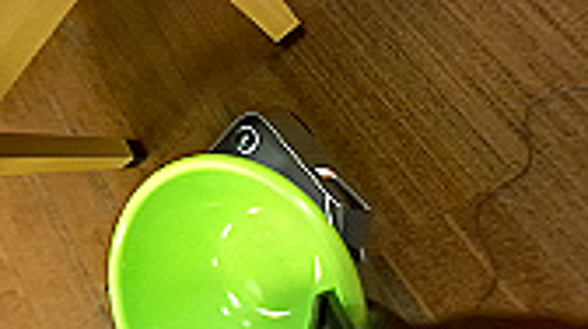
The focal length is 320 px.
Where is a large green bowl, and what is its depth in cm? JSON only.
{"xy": [232, 250], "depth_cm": 18.0}
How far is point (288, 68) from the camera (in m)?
0.87
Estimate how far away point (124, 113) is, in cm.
114.8
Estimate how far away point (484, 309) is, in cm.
73.0
